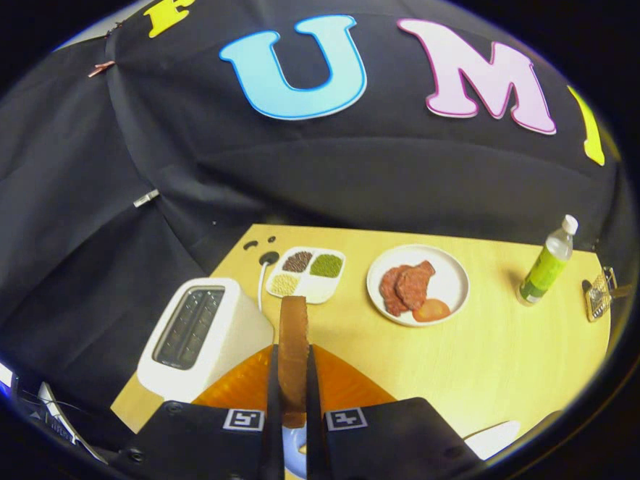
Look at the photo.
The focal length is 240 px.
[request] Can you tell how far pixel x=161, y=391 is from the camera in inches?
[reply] It's about 6.6 inches away.
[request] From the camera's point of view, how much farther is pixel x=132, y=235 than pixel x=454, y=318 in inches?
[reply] 11.6 inches farther.
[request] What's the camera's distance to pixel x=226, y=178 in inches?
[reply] Approximately 27.4 inches.
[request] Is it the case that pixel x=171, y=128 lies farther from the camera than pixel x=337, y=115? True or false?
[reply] True.
